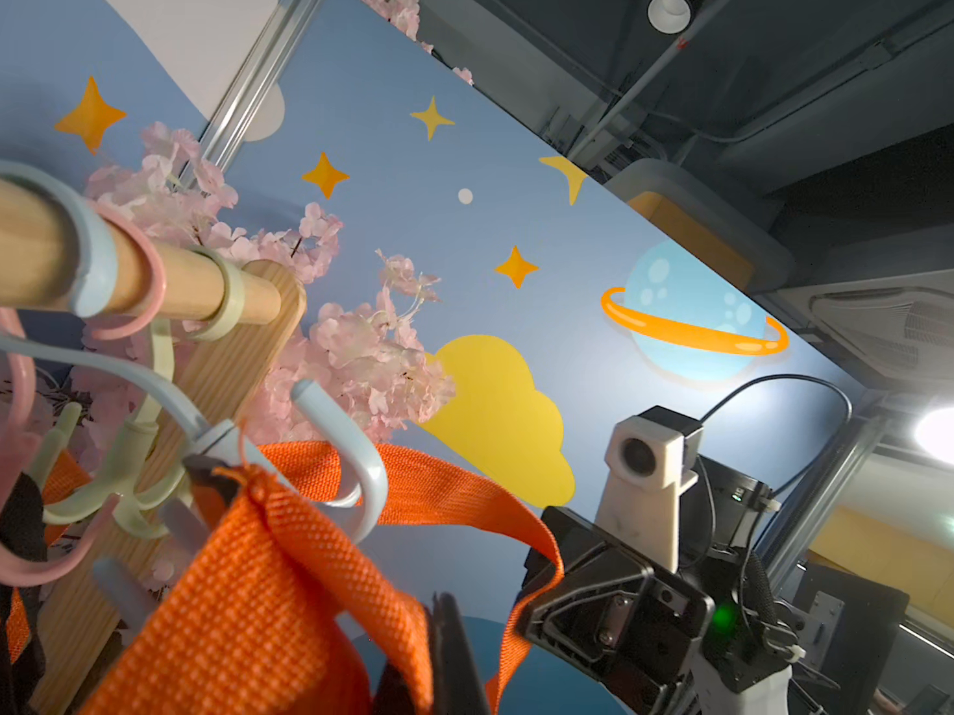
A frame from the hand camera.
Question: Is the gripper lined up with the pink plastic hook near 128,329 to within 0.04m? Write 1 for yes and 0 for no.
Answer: 0

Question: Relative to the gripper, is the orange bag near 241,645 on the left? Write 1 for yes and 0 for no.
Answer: 1

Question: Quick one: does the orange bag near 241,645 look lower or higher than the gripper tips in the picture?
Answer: lower

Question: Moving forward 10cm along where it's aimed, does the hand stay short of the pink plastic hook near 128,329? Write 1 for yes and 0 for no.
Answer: 0

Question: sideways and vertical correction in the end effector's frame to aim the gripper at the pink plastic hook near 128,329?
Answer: left 0.099m; up 0.029m

